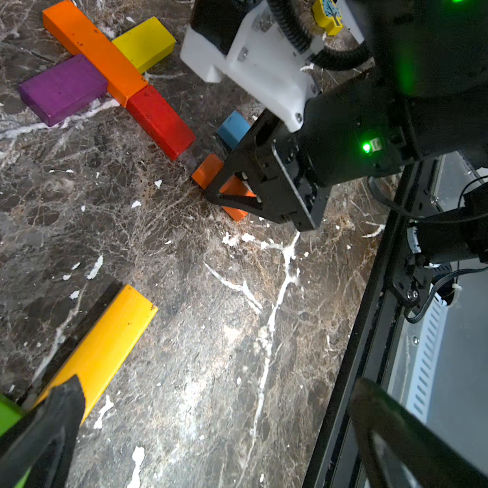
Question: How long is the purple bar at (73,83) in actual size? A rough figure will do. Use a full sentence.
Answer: The span of the purple bar at (73,83) along its longest direction is 6 centimetres.

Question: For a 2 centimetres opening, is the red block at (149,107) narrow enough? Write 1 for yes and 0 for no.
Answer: 0

